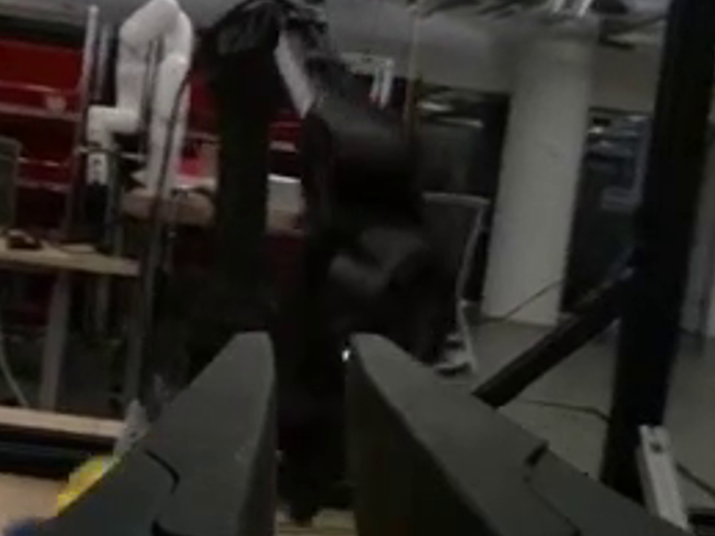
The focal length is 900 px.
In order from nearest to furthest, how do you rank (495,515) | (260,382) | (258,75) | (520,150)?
(495,515), (260,382), (258,75), (520,150)

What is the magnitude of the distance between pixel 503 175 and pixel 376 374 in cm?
496.4

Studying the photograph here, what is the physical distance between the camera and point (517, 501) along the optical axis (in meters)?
0.069

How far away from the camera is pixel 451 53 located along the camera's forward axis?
4922 millimetres

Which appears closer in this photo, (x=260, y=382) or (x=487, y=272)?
(x=260, y=382)

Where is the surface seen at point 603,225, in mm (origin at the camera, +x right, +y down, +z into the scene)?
(1294, -236, 4991)

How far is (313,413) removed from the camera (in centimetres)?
57.6

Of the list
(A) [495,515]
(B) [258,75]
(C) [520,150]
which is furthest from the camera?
(C) [520,150]

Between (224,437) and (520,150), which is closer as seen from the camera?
(224,437)

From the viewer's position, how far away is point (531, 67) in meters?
4.950

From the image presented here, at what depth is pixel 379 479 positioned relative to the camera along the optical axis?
9.1 cm

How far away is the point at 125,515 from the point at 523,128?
503.1 centimetres

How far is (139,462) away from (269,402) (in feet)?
0.059

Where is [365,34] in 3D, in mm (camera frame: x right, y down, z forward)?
(32, -1205, 4605)

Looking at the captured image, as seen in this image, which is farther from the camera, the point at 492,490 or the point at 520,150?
the point at 520,150

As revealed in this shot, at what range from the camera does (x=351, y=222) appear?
549 millimetres

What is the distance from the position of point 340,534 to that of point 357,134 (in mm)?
344

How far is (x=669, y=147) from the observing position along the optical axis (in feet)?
2.502

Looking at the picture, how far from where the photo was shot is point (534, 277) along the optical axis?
16.428ft

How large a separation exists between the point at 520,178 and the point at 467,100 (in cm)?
50.5

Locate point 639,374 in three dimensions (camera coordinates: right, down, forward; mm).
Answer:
(228, 87, 777)

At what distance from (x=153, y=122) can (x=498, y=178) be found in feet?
9.282

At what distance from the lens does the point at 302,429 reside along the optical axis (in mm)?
580
